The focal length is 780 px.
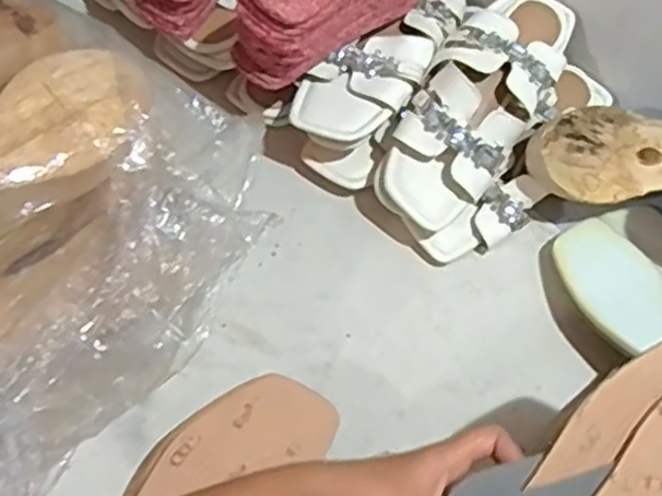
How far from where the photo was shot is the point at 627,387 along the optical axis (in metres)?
0.440

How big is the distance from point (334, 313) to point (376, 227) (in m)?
0.088

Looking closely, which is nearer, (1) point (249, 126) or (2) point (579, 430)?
(2) point (579, 430)

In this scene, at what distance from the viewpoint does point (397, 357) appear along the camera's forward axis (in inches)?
24.70

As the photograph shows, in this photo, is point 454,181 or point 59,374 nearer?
point 59,374

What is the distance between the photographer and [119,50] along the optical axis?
1.596 feet

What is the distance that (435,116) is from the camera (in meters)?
0.633

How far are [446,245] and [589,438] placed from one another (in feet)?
0.844

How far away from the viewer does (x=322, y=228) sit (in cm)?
67.5

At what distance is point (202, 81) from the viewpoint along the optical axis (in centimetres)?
71.9

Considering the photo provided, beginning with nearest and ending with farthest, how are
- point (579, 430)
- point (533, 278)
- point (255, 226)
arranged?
point (579, 430)
point (255, 226)
point (533, 278)

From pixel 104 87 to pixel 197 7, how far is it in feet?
0.705

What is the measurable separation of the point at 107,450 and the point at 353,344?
20.5cm

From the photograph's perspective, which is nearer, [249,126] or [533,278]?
[249,126]

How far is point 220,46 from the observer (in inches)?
26.58

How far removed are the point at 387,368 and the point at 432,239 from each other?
11.8 cm

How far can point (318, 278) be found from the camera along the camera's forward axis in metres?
0.656

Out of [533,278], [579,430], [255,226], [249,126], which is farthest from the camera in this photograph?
[533,278]

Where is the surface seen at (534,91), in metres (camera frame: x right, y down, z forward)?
(0.173, -0.134, 0.667)

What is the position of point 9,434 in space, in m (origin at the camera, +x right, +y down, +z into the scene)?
(-0.183, 0.105, 0.437)

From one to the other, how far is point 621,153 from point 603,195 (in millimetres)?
40

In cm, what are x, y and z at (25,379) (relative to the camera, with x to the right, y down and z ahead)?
(-18.2, 7.8, 45.8)

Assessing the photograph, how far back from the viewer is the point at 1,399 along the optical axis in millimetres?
448
